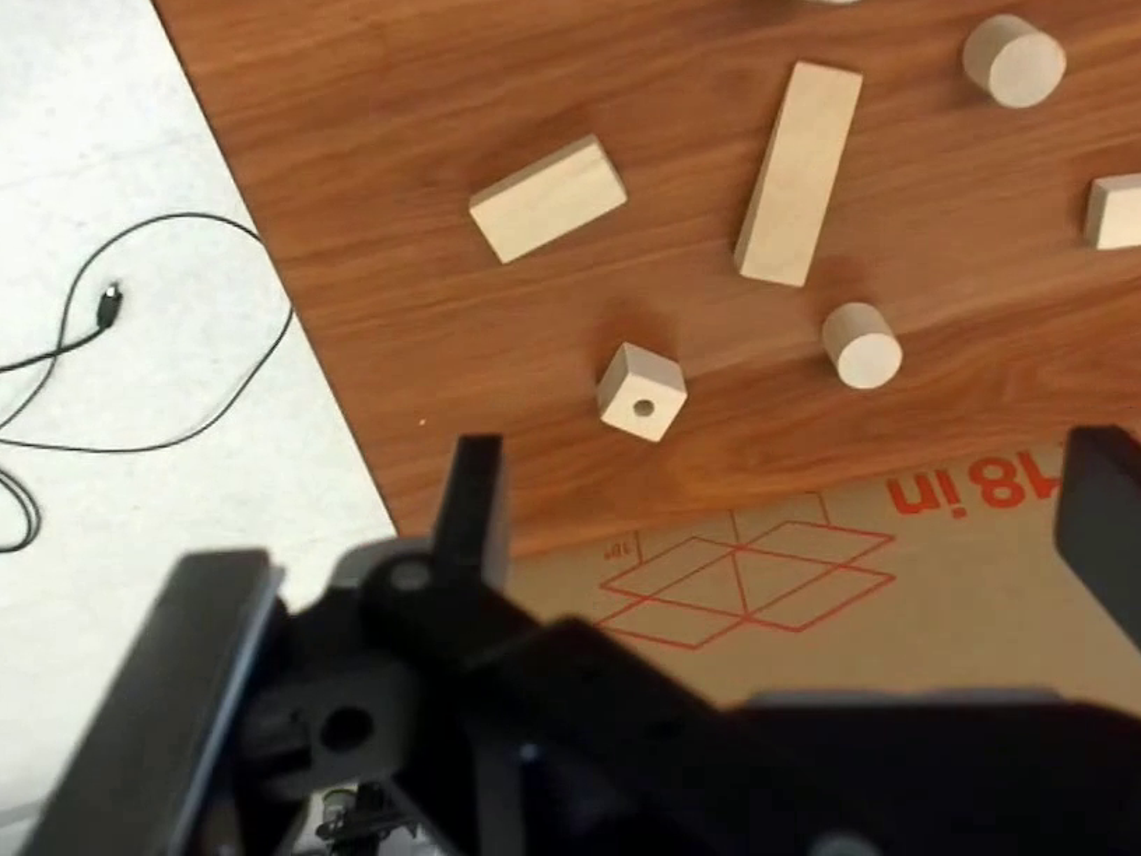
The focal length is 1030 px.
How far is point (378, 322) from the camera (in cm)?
46.8
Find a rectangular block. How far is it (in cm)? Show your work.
Pixel: (779, 235)
Endpoints: (766, 280), (830, 68)
Apparent span = √((830 − 766)² + (280 − 68)²) = 221 px
Real span ≈ 9.3 cm
Distance = focal length × real span / apparent span = 1030 × 9.3 / 221 = 43.3 cm
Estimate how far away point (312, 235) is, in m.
0.446
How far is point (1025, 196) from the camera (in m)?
0.451
